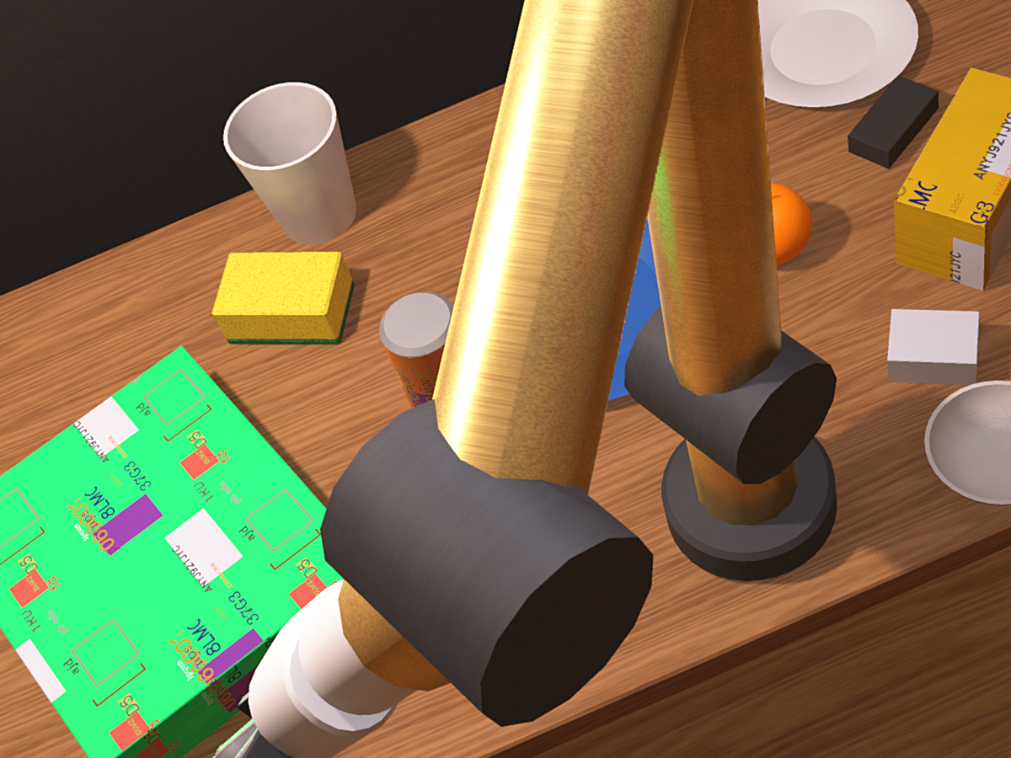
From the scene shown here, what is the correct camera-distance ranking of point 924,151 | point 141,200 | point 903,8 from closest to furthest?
point 924,151, point 903,8, point 141,200

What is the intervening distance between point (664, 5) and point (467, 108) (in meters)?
0.78

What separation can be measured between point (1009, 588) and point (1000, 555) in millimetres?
40

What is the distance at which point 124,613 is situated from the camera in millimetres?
1194

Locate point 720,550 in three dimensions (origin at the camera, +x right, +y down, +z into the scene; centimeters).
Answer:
(13.9, 11.0, 114.8)

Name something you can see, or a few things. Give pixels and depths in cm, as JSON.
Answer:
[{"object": "plate", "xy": [833, 48], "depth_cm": 141.8}, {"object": "sponge", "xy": [284, 298], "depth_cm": 133.6}]

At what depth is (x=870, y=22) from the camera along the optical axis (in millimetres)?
1424

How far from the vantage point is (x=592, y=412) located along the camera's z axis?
2.205ft

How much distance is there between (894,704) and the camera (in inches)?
72.76

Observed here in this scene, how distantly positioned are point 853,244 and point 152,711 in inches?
23.50

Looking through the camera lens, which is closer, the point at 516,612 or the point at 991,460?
the point at 516,612

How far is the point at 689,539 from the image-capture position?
1159mm

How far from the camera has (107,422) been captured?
1290 millimetres

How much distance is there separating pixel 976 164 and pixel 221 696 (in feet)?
2.06

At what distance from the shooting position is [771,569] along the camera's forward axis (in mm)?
1155

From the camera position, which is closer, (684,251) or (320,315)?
(684,251)

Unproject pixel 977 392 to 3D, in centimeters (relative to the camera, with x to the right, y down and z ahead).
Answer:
(31.5, 0.9, 119.0)

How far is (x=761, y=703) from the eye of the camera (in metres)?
1.88
